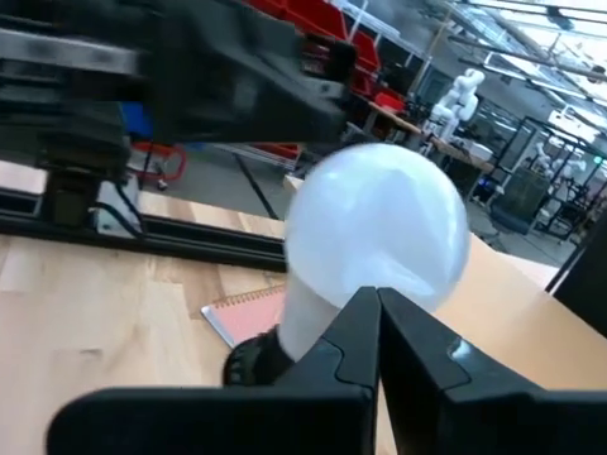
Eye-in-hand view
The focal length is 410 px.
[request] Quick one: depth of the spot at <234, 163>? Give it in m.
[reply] around 3.62 m
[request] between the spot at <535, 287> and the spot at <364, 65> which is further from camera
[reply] the spot at <364, 65>
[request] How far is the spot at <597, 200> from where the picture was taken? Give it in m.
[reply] around 4.51 m
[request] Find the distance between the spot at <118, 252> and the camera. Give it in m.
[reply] around 0.53 m
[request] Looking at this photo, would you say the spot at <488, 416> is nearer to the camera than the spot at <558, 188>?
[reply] yes
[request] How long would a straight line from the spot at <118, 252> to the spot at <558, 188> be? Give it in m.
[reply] around 5.36 m
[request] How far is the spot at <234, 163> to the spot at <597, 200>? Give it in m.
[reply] around 4.15 m
